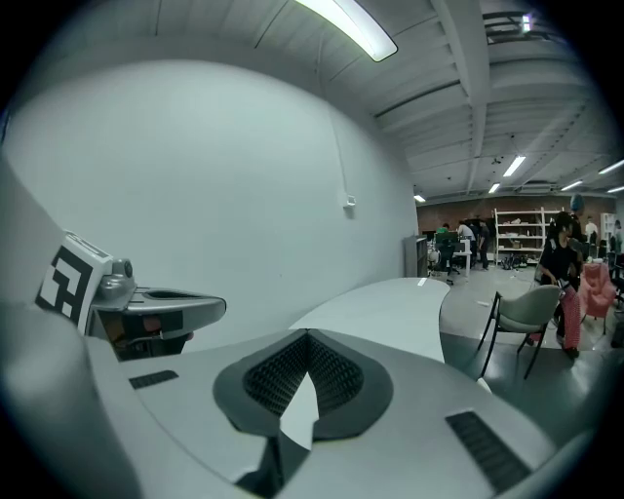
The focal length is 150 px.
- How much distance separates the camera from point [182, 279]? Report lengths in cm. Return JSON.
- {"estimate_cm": 41.1}
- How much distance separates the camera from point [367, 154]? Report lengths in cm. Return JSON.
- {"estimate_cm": 110.2}
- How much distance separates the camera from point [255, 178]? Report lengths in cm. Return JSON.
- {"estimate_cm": 56.2}
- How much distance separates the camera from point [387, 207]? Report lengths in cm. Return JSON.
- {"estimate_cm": 130.5}
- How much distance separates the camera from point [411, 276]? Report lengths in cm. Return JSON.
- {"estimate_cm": 152.8}
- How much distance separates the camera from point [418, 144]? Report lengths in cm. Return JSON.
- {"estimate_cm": 179.4}
